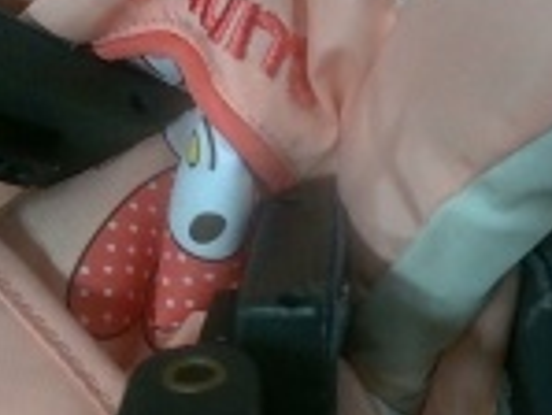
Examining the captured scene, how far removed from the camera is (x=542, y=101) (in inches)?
2.94

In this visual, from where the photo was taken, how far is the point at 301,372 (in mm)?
74

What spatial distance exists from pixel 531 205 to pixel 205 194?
3.9 cm

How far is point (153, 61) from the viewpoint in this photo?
10.3 centimetres

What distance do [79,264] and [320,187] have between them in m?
0.03

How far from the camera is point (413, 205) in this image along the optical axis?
8.7cm

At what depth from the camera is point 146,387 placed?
0.07m

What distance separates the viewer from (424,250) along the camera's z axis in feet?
0.29

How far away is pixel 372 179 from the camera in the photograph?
91mm

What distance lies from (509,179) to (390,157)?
0.01 m

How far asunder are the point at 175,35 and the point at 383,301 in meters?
0.04

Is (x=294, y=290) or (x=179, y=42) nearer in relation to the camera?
(x=294, y=290)

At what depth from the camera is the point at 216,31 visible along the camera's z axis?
0.10 meters

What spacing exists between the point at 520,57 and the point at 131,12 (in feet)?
0.16

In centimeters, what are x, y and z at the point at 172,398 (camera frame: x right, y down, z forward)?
(-0.9, 1.6, 6.8)

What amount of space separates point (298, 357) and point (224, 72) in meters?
0.04

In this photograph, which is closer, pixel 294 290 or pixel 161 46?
pixel 294 290

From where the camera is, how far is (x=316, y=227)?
0.09m

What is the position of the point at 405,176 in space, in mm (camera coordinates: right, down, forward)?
(14, -3, 87)

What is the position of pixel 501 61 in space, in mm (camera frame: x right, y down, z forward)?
(22, -14, 77)
